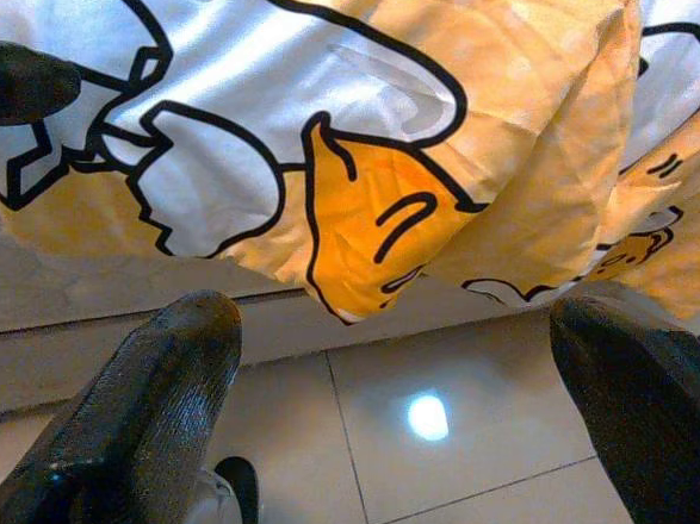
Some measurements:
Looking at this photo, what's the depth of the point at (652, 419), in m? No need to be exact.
0.07 m
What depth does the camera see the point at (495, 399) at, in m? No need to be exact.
0.81 m
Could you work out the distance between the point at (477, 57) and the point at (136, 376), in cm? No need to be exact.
23 cm
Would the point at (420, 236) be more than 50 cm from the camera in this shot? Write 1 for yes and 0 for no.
0
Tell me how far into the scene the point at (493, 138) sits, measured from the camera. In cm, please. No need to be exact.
25 cm
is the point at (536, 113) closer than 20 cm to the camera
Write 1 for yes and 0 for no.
0
